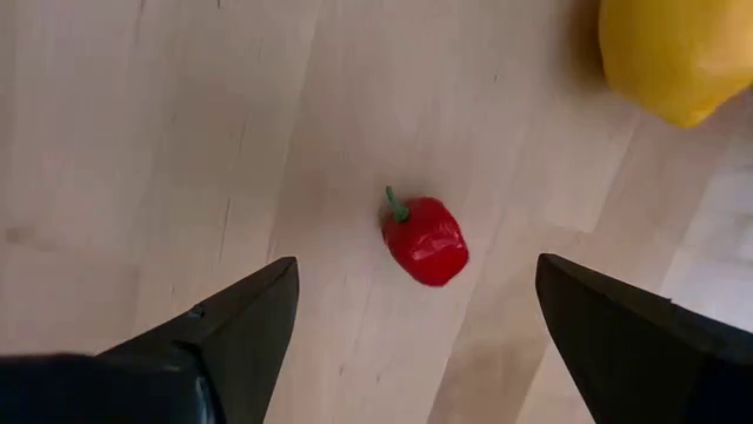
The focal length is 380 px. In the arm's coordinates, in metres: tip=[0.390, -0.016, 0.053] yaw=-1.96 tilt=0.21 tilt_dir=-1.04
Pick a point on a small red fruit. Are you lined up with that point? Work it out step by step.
Small red fruit: at (425, 240)
Going straight down, the gripper lands at: (388, 237)
Error right in the picture ≈ 0.013 m
Error up in the picture ≈ 0.001 m
Picture right, in the arm's axes = (cos(yaw), sin(yaw)) = (cos(-1.96), sin(-1.96)) = (-0.379, -0.925)
Picture up, in the arm's axes = (-sin(yaw), cos(yaw)) = (0.925, -0.379)
Move = error right × picture right + error up × picture up = 0.013 × (-0.379, -0.925) + 0.001 × (0.925, -0.379) = (-0.004, -0.012) m
Goal = tip + move = (0.390, -0.016) + (-0.004, -0.012) = (0.386, -0.028) m
Length of the move = √((-0.004)² + (-0.012)²) = 0.013 m
Lined up (within 0.02 m)? 0.013 < 0.02, so yes
